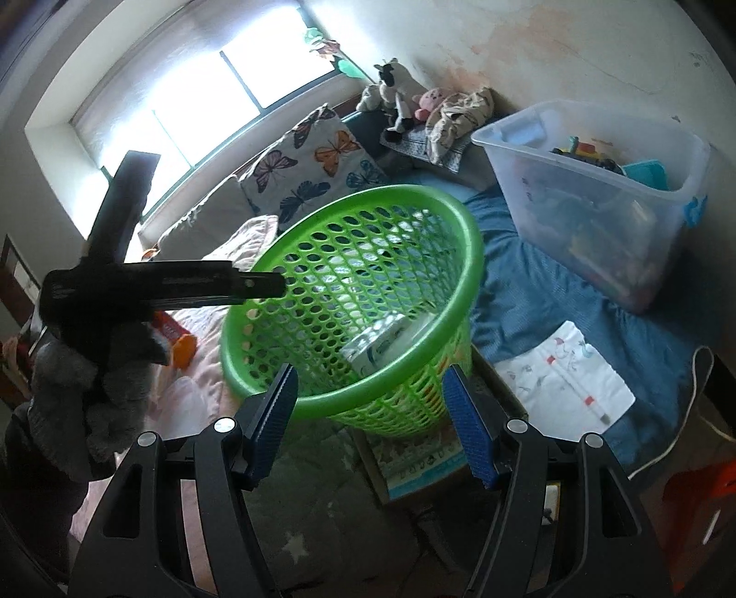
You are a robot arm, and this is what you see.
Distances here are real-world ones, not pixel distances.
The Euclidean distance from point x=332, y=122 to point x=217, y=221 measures 68.8cm.
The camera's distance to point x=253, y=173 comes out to 110.5cm.
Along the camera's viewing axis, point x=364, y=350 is 38.0cm out.
